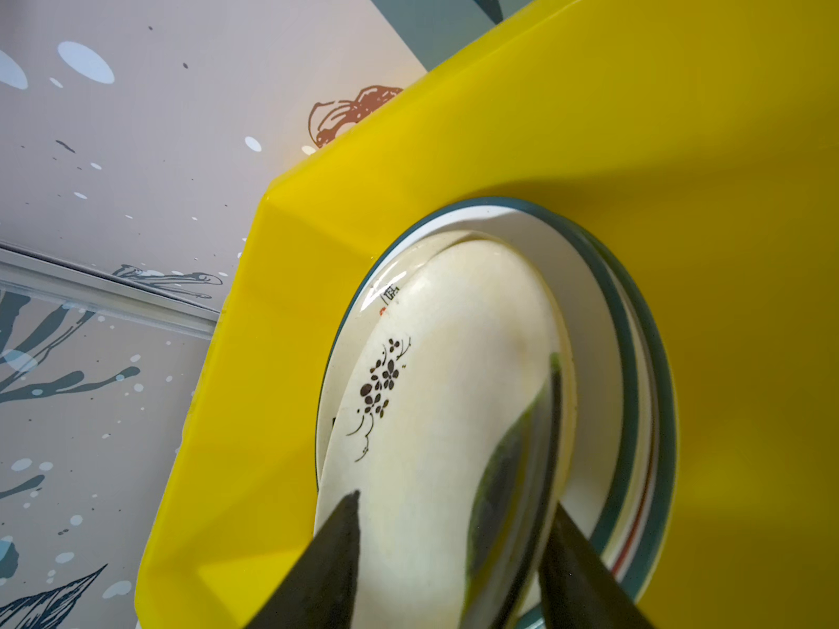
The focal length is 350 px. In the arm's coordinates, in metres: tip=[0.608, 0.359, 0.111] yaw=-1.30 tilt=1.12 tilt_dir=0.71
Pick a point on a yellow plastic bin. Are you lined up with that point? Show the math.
Yellow plastic bin: pixel (738, 134)
Where the gripper would land if lowered vertically: (574, 508)
Error right in the image ≈ 0.096 m
Error up in the image ≈ 0.113 m
Image right, in the arm's axes = (cos(yaw), sin(yaw)) = (cos(-1.30), sin(-1.30)) = (0.267, -0.964)
Image up, in the arm's axes = (-sin(yaw), cos(yaw)) = (0.964, 0.267)
Move = error right × image right + error up × image up = 0.096 × (0.267, -0.964) + 0.113 × (0.964, 0.267) = (0.135, -0.062) m
Target = tip + move = (0.608, 0.359) + (0.135, -0.062) = (0.743, 0.297) m
Distance to move = √(0.135² + (-0.062)²) = 0.149 m
Lined up (within 0.02 m)? 0.149 ≥ 0.02, so no
